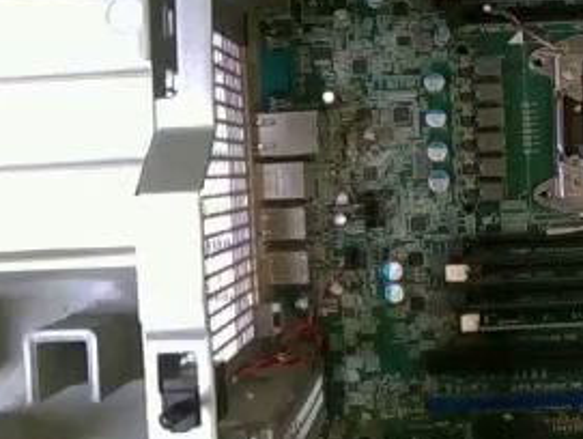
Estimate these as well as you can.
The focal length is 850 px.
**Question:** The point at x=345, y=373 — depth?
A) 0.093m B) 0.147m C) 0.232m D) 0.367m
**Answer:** D

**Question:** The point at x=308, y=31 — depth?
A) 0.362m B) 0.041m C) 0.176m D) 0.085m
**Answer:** A

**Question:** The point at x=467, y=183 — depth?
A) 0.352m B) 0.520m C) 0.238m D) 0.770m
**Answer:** A

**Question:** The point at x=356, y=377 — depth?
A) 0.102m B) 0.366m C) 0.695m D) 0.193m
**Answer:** B

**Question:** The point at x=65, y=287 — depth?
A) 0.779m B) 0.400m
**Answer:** B

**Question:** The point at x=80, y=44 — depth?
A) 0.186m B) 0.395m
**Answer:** B

